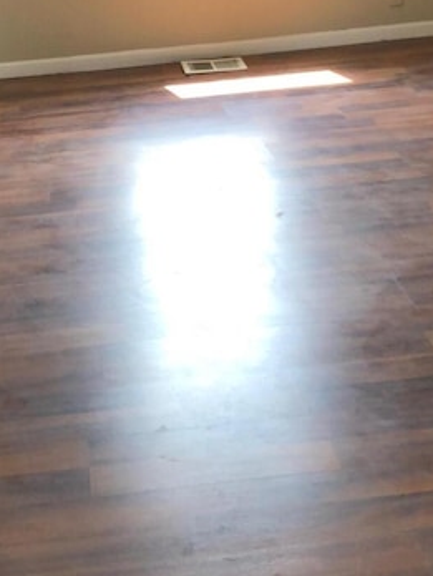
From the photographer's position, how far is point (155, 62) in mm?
5665

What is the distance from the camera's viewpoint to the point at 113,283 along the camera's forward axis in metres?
3.06

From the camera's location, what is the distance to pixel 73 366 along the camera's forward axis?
8.59 ft

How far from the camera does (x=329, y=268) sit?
3078 millimetres

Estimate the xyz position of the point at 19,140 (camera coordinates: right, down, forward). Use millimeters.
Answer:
(-862, -641, 4499)

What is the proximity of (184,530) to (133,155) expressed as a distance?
240cm

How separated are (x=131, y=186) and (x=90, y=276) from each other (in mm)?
811

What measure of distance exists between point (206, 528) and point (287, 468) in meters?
0.24

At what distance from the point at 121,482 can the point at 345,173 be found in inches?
77.2

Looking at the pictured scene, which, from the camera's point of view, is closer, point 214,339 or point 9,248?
point 214,339

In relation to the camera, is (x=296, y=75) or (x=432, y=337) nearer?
(x=432, y=337)

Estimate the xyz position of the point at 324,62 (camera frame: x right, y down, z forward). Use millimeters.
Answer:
(570, -1184, 5457)

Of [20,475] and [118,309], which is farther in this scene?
[118,309]

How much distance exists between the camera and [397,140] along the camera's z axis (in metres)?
4.17

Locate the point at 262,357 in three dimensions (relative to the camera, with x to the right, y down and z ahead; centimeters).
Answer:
(11, 16, 262)

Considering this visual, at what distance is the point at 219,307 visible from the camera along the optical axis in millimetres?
2884

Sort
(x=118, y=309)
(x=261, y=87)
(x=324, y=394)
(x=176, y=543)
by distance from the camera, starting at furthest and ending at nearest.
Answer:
1. (x=261, y=87)
2. (x=118, y=309)
3. (x=324, y=394)
4. (x=176, y=543)

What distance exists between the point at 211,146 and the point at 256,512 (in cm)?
238

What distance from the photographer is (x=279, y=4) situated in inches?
222

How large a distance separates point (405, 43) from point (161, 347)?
357 centimetres

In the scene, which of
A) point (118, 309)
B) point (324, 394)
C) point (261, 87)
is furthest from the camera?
point (261, 87)

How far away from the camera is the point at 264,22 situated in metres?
5.68

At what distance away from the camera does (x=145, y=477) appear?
85.7 inches
